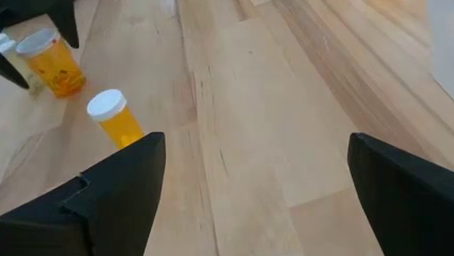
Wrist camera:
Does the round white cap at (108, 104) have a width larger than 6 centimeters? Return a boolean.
False

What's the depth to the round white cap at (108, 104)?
About 23.8 centimeters

